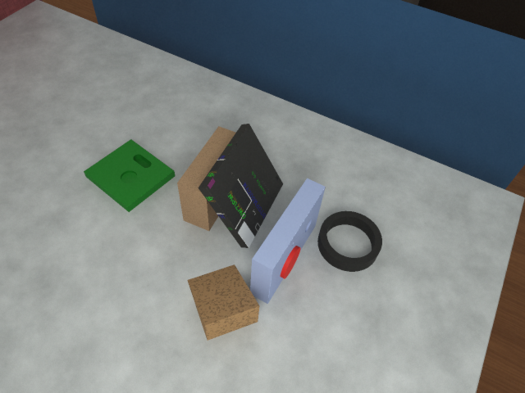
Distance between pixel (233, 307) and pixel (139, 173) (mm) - 309 mm
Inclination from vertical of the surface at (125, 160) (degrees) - 90°
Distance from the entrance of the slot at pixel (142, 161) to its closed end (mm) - 12 mm
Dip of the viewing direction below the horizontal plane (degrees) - 53°
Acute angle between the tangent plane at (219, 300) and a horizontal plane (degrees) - 30°
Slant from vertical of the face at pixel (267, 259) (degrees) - 90°
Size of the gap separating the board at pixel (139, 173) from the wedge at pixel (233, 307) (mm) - 161 mm
